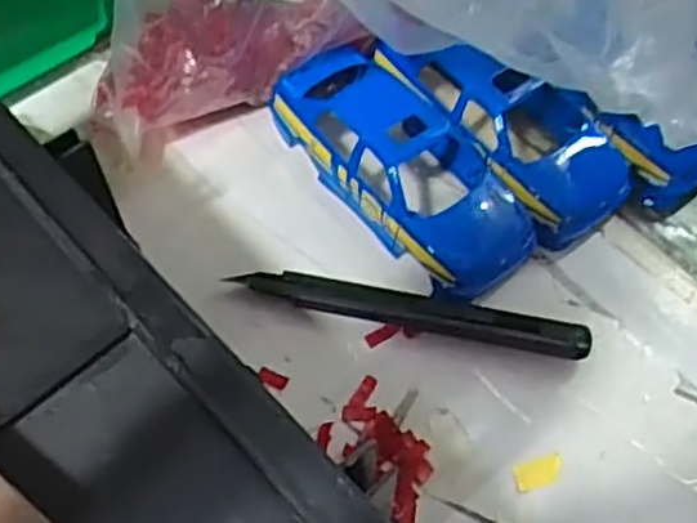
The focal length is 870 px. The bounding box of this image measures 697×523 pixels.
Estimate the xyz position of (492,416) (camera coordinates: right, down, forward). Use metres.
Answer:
(0.055, 0.059, 0.331)

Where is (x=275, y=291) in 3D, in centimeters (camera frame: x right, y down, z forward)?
(-3.0, 1.2, 35.3)

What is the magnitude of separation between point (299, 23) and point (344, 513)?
0.215 metres

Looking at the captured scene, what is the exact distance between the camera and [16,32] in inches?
16.46

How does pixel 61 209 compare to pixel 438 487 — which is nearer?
pixel 61 209

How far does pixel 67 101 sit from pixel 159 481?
24.5 cm

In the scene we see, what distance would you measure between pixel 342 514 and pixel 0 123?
17.3 cm

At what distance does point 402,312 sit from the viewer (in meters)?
0.353

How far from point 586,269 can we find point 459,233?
6.0 cm

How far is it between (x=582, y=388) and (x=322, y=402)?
0.333 ft

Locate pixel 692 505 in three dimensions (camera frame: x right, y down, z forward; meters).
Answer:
(0.125, 0.089, 0.317)

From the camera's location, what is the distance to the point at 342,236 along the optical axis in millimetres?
372

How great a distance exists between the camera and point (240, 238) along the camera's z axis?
1.203 ft

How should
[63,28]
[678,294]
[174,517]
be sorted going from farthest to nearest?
[63,28]
[678,294]
[174,517]

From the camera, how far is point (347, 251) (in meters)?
0.367

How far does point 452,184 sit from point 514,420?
0.372 ft

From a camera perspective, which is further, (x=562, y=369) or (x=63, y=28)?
(x=63, y=28)

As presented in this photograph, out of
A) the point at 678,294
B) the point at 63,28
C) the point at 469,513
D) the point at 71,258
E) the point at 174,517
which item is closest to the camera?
the point at 174,517

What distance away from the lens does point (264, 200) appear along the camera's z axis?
1.257 feet

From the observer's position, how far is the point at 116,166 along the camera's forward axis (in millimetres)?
377

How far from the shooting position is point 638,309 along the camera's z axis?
1.180 ft

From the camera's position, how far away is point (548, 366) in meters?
0.345

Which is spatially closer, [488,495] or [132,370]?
[132,370]
